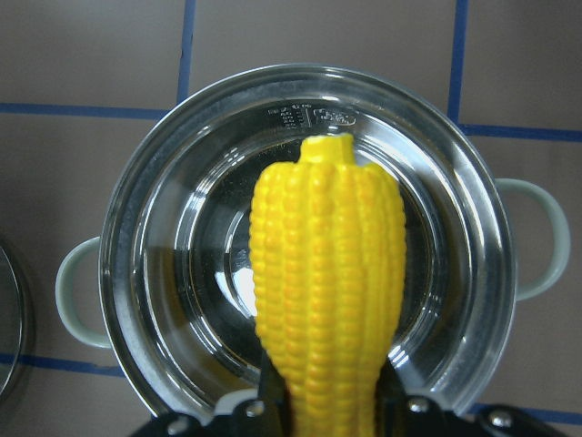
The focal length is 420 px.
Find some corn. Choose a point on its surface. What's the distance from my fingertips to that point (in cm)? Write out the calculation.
Where the fingertips would meet: at (324, 372), depth ≈ 16.0 cm
Corn: at (328, 246), depth ≈ 12.8 cm
Ahead = object depth - fingertip depth = 12.8 - 16.0 = -3.2 cm
Right of the fingertips ≈ -0.1 cm
Down from the fingertips ≈ -5.0 cm
Straight-line distance = √(ahead² + right² + down²) = √((-3.2)² + (-0.1)² + (-5.0)²) = 5.9 cm
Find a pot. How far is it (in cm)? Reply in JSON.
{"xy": [173, 243], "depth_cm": 30.2}
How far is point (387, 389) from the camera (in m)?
0.129
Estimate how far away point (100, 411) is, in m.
0.382
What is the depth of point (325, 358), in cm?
13.2
